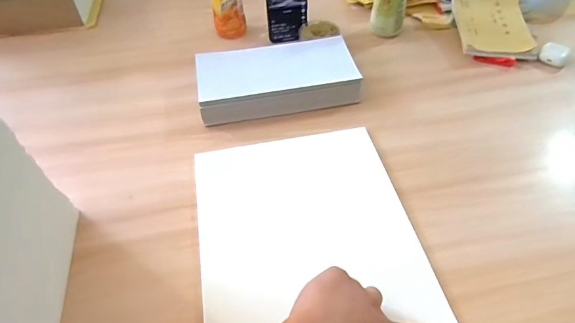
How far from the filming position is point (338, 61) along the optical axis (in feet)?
2.129

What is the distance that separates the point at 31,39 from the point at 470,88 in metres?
0.851

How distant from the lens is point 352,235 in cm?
49.9

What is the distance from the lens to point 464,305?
42.4 centimetres

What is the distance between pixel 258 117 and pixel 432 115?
0.282 m

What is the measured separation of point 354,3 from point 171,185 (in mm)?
574

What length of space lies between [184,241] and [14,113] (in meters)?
0.355

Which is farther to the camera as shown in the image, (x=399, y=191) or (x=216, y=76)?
(x=216, y=76)

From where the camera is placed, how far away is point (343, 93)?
636mm

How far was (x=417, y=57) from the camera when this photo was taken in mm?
723

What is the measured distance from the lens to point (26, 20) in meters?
0.790

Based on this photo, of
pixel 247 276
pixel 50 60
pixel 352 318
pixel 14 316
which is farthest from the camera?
pixel 50 60

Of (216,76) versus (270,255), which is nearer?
(270,255)

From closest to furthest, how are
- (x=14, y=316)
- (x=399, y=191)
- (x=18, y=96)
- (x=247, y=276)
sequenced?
(x=14, y=316) → (x=247, y=276) → (x=399, y=191) → (x=18, y=96)

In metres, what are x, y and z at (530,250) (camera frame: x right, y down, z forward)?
(0.299, 0.110, 0.475)

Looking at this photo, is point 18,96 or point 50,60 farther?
point 50,60

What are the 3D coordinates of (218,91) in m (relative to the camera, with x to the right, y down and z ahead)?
(-0.108, -0.110, 0.607)

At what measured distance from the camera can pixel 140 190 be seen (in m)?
0.536

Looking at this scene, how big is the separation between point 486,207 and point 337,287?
28.3 centimetres

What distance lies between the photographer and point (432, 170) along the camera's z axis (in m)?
0.538

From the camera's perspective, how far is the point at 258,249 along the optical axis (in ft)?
1.599

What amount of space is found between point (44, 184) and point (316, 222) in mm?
327

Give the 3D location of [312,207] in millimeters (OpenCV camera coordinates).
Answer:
(35, 64, 532)
